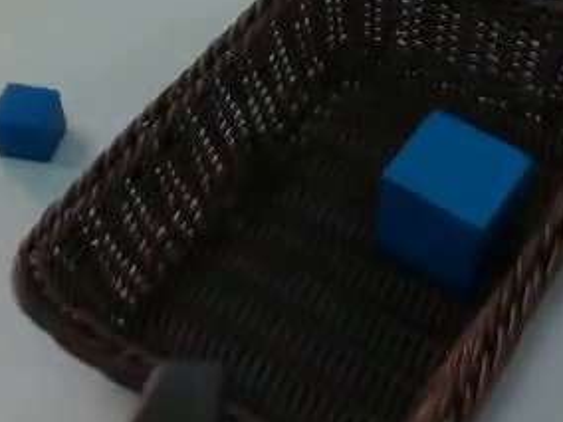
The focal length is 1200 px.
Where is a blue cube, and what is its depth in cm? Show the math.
Location: (450, 195)
Edge pixels: (413, 266), (480, 131)
Span in the image = sqrt((480 - 413)^2 + (266 - 131)^2) = 151 px
Actual span ≈ 6.7 cm
Distance = focal length * actual span / span in the image = 1200 * 6.7 / 151 = 53.2 cm
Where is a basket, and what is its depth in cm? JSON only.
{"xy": [197, 102], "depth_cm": 55.3}
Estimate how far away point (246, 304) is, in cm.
53.7
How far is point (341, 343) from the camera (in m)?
0.521
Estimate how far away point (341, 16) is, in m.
0.634
